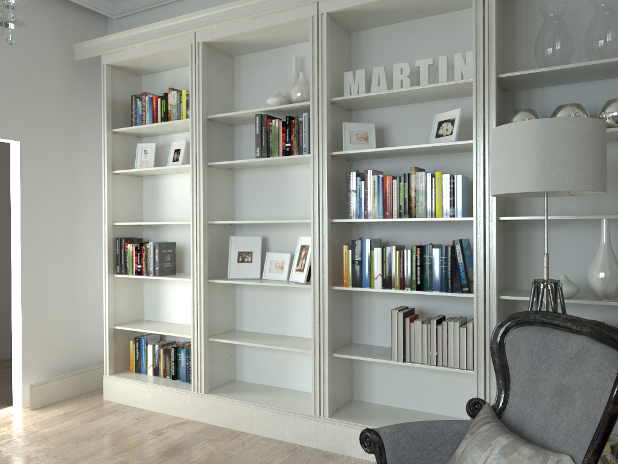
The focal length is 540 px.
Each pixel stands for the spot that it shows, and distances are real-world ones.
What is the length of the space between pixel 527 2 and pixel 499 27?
0.25 m

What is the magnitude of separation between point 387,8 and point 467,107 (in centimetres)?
75

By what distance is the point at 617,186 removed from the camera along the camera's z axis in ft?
9.14

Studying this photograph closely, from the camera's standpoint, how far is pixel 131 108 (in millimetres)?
4284

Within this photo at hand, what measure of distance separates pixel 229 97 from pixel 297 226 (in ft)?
3.65

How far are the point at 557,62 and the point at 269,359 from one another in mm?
2639

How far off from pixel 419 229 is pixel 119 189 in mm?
2445

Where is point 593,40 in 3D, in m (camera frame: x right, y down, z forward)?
(1.41, -0.94, 2.65)

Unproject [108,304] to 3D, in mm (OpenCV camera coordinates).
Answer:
(-1567, 565, 4193)

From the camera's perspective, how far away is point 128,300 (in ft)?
14.4

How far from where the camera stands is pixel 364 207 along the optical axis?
3.18 m

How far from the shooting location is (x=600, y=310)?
2.83 metres

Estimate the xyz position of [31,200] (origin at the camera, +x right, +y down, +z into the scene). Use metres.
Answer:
(-2.12, -0.24, 4.08)

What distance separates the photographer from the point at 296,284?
3.40 m

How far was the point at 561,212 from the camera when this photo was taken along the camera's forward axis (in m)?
2.92

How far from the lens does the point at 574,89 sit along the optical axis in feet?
9.46

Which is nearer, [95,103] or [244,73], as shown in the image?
[244,73]

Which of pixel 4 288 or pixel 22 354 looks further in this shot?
pixel 4 288

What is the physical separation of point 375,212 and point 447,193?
0.44 metres

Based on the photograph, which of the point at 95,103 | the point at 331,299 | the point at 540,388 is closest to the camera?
the point at 540,388

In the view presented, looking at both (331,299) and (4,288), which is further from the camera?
(4,288)

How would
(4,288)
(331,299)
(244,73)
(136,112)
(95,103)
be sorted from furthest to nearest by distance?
1. (4,288)
2. (95,103)
3. (136,112)
4. (244,73)
5. (331,299)

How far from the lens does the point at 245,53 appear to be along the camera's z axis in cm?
395
